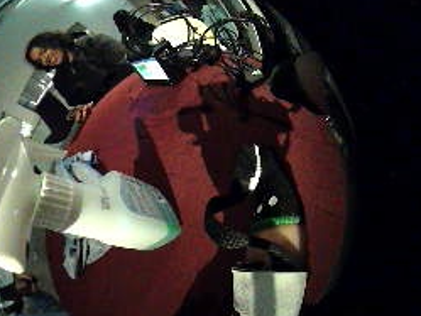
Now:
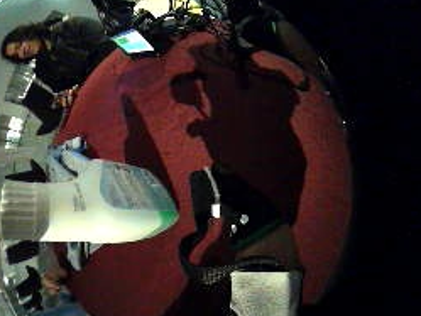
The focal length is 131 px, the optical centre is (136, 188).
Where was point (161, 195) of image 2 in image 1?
[167, 210]
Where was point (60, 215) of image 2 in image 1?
[87, 211]
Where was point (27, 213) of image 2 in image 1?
[64, 203]
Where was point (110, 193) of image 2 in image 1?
[128, 200]
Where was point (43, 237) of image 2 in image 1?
[68, 228]
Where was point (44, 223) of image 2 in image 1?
[76, 215]
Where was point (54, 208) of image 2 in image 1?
[83, 204]
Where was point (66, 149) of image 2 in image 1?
[77, 160]
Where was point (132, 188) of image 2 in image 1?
[144, 200]
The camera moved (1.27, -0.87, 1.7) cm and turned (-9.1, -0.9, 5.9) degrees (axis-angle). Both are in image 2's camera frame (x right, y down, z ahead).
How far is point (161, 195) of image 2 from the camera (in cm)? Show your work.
Match in image 1: (167, 210)
Lens distortion: small
Corrected for the turn = (167, 210) rotated by (9.1, 0.9, -5.9) degrees = (170, 186)
Parallax in x = 170 - 161 = 9 px, too small to triangulate
Depth by eye ~ 14.7 cm
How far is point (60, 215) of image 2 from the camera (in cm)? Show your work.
Match in image 1: (87, 211)
Lens distortion: too large to triangulate
Depth by eye ~ 6.0 cm
